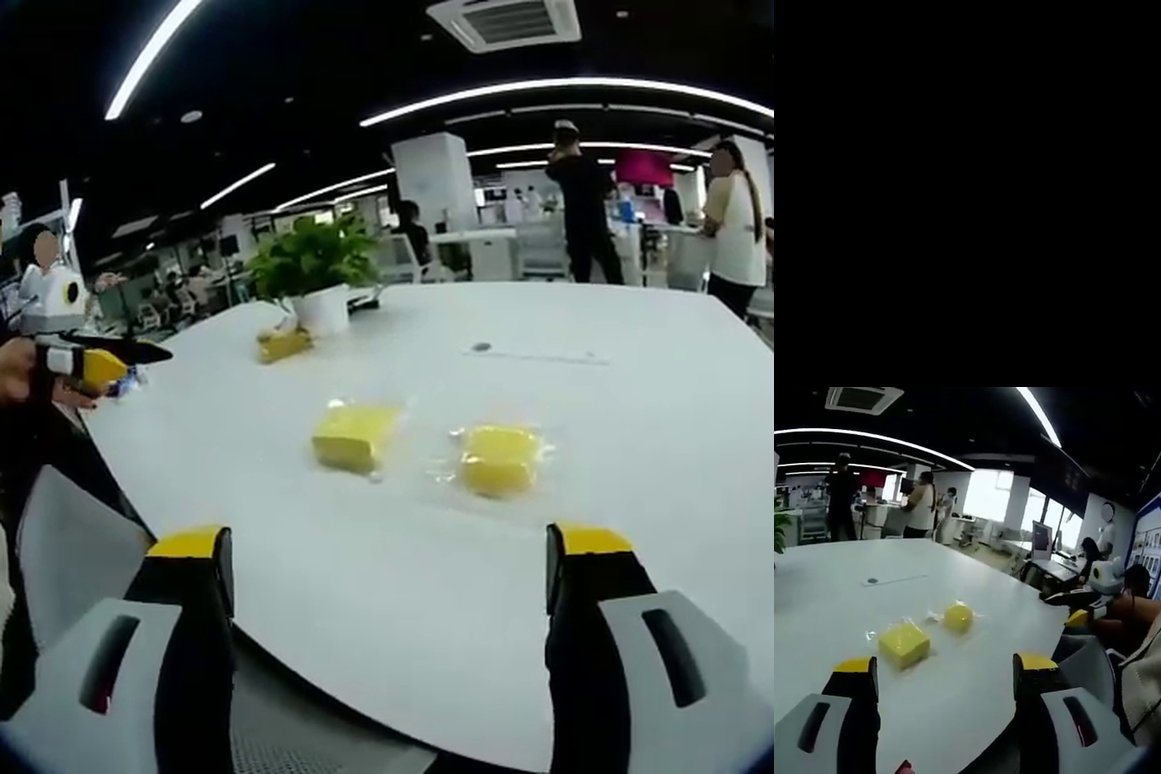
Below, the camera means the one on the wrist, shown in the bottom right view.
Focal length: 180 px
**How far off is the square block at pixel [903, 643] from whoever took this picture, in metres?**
Around 0.327 m.

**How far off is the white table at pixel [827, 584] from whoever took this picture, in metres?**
Around 0.515 m.

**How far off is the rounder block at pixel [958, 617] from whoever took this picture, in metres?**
Around 0.453 m.

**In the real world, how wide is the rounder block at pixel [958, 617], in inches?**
Around 3.0 in.

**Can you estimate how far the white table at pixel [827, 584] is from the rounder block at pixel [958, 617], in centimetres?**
Around 46.1 cm.

